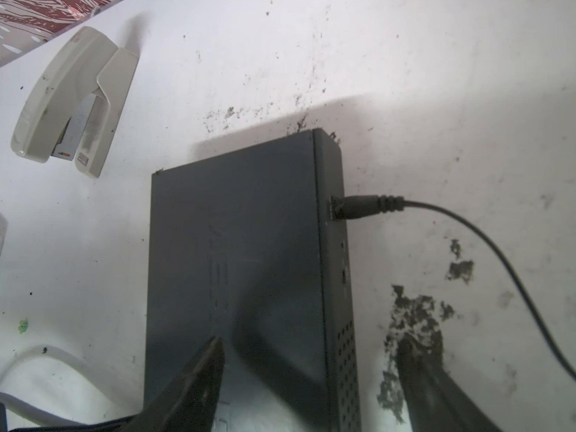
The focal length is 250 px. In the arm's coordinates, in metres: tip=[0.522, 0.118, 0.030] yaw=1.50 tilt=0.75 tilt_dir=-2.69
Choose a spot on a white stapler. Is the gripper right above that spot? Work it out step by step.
White stapler: pixel (70, 100)
Spot straight below the gripper: (309, 348)
Error right in the image ~ -0.182 m
Error up in the image ~ 0.136 m
Image right, in the arm's axes = (cos(yaw), sin(yaw)) = (cos(1.50), sin(1.50)) = (0.071, 0.997)
Image up, in the arm's axes = (-sin(yaw), cos(yaw)) = (-0.997, 0.071)
Move = error right * image right + error up * image up = -0.182 * (0.071, 0.997) + 0.136 * (-0.997, 0.071) = (-0.149, -0.172) m
Target = tip + move = (0.522, 0.118) + (-0.149, -0.172) = (0.373, -0.054) m
Length of the move = sqrt((-0.149)**2 + (-0.172)**2) = 0.228 m
Lined up (within 0.02 m)? 0.228 >= 0.02, so no
